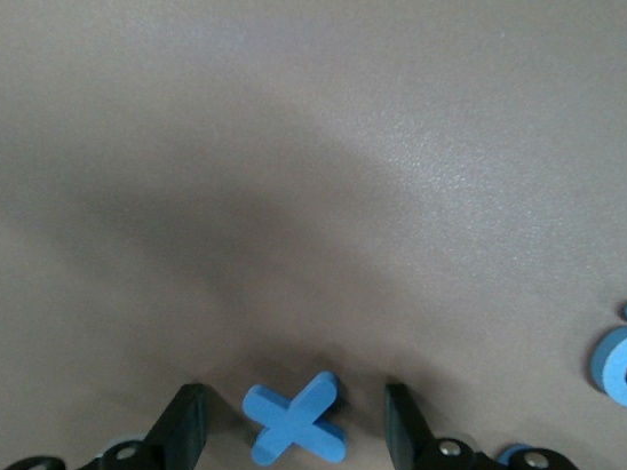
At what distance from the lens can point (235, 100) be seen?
142 mm

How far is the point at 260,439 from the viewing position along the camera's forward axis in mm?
140

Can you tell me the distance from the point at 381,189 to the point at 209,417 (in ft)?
0.32

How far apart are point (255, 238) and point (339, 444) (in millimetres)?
71

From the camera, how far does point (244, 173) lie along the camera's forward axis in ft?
0.47

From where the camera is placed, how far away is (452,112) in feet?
0.45

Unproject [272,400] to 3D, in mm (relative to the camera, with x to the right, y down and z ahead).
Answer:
(-13, 53, 140)

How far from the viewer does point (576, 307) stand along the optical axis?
139mm

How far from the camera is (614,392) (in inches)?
5.34

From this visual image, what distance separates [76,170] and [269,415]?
0.10m

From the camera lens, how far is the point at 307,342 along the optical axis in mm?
146

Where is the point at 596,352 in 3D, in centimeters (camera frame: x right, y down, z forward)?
(9.2, 3.8, 14.0)

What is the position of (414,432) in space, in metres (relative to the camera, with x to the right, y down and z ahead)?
(0.028, 0.054, 0.119)

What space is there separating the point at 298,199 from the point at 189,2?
71 mm

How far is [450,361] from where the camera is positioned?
0.471ft

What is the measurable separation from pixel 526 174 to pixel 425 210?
3.4 centimetres

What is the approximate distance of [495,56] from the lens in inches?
5.32

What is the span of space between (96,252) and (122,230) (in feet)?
0.04
